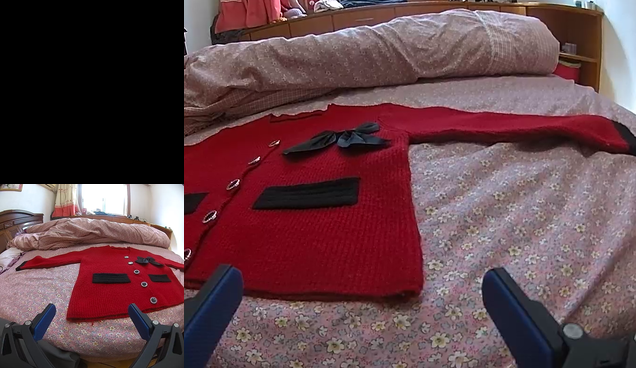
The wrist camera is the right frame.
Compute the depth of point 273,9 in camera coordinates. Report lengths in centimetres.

Approximately 188.0 cm.

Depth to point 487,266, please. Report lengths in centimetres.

I'd estimate 20.7 cm.

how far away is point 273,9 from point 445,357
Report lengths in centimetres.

approx 259.4 cm

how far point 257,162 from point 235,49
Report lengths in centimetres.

Somewhere around 46.7 cm.

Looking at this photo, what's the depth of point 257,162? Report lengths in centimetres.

It's about 36.4 cm away.

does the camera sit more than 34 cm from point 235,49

yes

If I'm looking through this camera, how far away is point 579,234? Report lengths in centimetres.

I'd estimate 22.2 cm.

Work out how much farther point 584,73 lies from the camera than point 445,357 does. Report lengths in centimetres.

138.6 cm behind.

